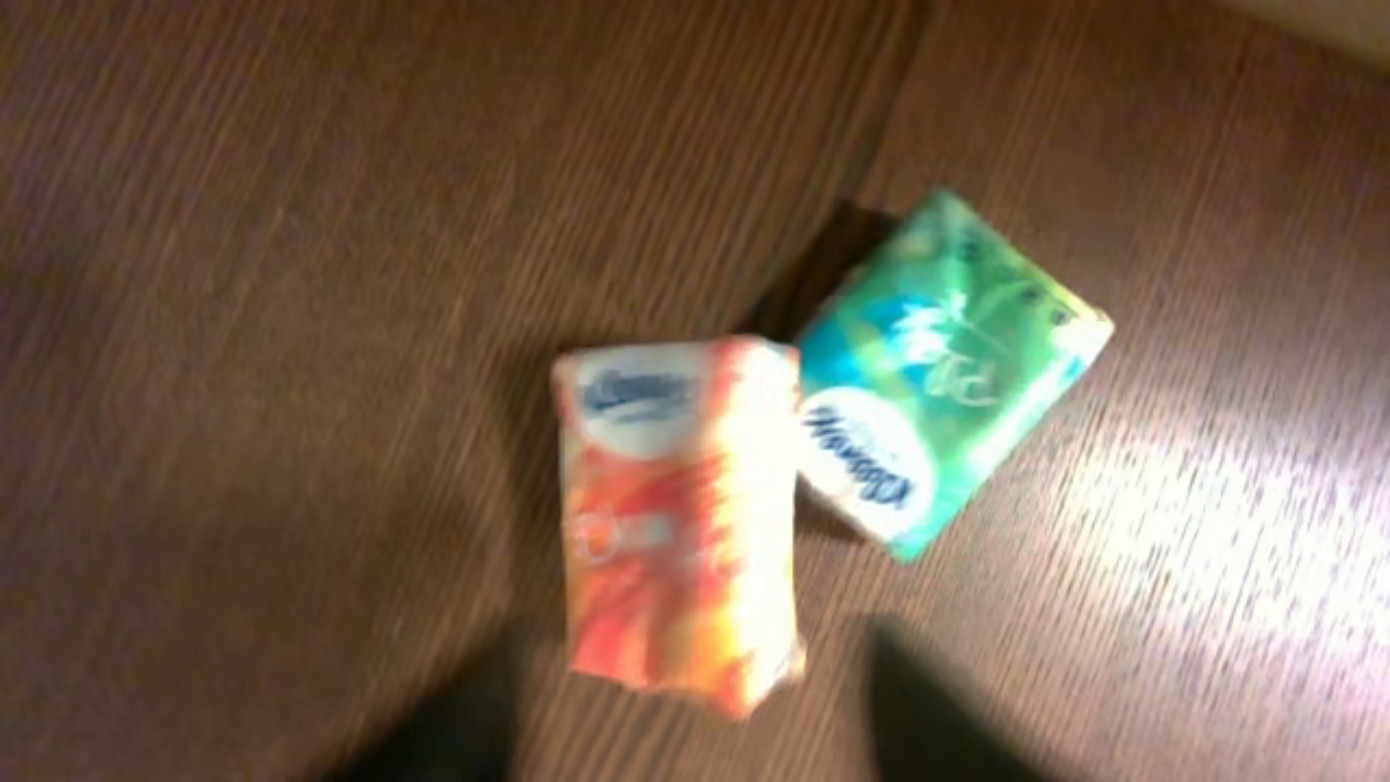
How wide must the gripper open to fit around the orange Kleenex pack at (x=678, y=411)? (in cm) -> About 5.2 cm across.
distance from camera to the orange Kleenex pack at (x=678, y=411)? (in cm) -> The camera is 14.9 cm from the orange Kleenex pack at (x=678, y=411).
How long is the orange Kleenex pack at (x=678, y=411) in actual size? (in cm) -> around 7.3 cm
